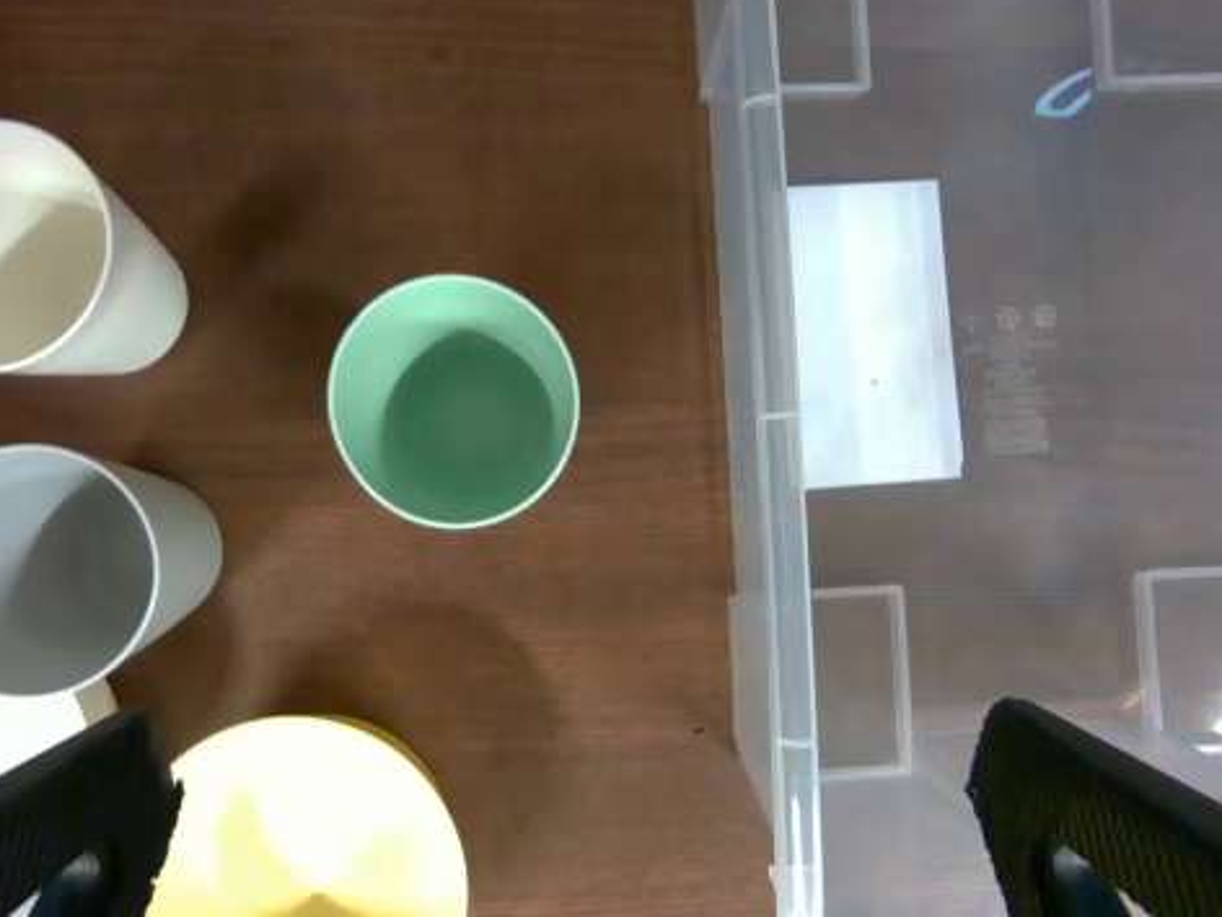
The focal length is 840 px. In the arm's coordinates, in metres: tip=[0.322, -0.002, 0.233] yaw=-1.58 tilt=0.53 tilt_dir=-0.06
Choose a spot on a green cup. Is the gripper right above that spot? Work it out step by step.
Green cup: pixel (451, 384)
Spot straight below the gripper: (559, 579)
Offset right in the image ≈ -0.044 m
Offset up in the image ≈ 0.077 m
Image right, in the arm's axes = (cos(yaw), sin(yaw)) = (cos(-1.58), sin(-1.58)) = (-0.009, -1.000)
Image up, in the arm's axes = (-sin(yaw), cos(yaw)) = (1.000, -0.009)
Move = offset right · image right + offset up · image up = -0.044 · (-0.009, -1.000) + 0.077 · (1.000, -0.009) = (0.077, 0.043) m
Target = tip + move = (0.322, -0.002) + (0.077, 0.043) = (0.399, 0.041) m
Distance to move = √(0.077² + 0.043²) = 0.088 m
Lined up (within 0.02 m)? 0.088 ≥ 0.02, so no
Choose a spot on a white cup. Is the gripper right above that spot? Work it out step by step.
White cup: pixel (19, 273)
Spot straight below the gripper: (559, 579)
Offset right in the image ≈ -0.203 m
Offset up in the image ≈ 0.113 m
Image right, in the arm's axes = (cos(yaw), sin(yaw)) = (cos(-1.58), sin(-1.58)) = (-0.009, -1.000)
Image up, in the arm's axes = (-sin(yaw), cos(yaw)) = (1.000, -0.009)
Move = offset right · image right + offset up · image up = -0.203 · (-0.009, -1.000) + 0.113 · (1.000, -0.009) = (0.115, 0.202) m
Target = tip + move = (0.322, -0.002) + (0.115, 0.202) = (0.437, 0.200) m
Distance to move = √(0.115² + 0.202²) = 0.232 m
Lined up (within 0.02 m)? 0.232 ≥ 0.02, so no
